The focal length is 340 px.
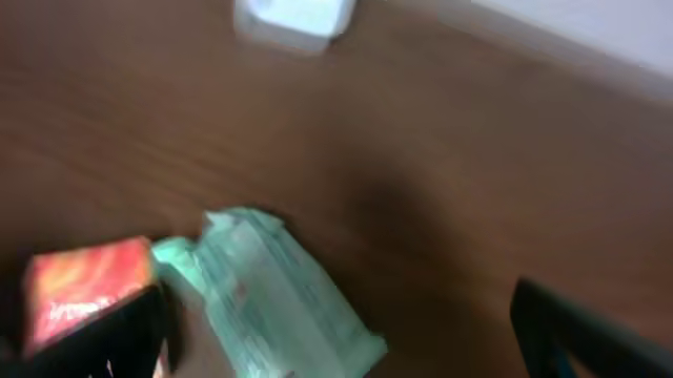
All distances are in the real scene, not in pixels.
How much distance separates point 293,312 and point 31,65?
258 millimetres

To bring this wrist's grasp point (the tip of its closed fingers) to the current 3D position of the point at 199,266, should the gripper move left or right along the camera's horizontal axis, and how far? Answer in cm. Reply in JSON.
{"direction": "left", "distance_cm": 8.1}

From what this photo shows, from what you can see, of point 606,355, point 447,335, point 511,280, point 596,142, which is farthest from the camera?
point 596,142

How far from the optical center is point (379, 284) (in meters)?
0.224

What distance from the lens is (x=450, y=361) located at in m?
0.211

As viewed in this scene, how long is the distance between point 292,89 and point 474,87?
6.75 inches

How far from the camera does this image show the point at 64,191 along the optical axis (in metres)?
0.212

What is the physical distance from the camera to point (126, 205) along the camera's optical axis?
0.216m

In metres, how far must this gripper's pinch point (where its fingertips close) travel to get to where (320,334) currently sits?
0.122

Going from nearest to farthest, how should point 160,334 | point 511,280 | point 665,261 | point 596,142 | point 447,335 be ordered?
1. point 160,334
2. point 447,335
3. point 511,280
4. point 665,261
5. point 596,142

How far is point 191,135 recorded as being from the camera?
0.244 m

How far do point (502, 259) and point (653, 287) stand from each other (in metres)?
0.128

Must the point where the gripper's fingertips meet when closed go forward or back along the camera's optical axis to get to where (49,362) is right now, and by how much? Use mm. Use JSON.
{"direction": "back", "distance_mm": 33}

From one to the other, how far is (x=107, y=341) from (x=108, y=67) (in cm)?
25.1

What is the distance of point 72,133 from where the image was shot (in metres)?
0.229

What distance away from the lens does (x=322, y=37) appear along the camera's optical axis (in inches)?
12.17

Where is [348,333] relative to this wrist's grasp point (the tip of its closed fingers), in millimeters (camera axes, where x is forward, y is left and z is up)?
(113, -9, -54)

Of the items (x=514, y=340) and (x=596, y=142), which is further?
(x=596, y=142)

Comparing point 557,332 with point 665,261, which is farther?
point 665,261

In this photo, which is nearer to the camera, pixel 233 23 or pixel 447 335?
pixel 447 335

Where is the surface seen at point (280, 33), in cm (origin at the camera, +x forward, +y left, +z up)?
(30.3, 4.7, 13.8)

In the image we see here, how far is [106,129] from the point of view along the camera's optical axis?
23.5cm

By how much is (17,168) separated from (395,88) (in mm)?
279

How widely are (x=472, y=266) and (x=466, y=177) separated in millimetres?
72

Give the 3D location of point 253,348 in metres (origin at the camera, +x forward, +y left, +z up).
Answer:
(0.194, 0.045, -0.092)

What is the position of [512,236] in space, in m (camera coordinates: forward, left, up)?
(0.258, -0.136, -0.037)

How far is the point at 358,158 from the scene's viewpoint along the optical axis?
262 millimetres
